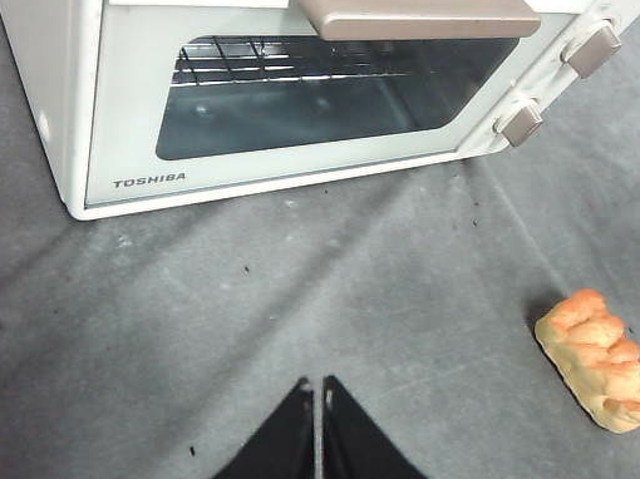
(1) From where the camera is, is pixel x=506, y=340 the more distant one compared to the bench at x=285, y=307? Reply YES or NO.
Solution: YES
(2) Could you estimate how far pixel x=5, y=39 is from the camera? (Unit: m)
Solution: 0.402
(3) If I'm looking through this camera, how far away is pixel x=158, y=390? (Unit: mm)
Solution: 314
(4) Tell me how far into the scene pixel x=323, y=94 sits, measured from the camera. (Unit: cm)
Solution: 45.2
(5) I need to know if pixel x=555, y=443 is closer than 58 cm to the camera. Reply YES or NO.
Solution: YES
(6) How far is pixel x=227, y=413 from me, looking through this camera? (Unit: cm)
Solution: 32.2
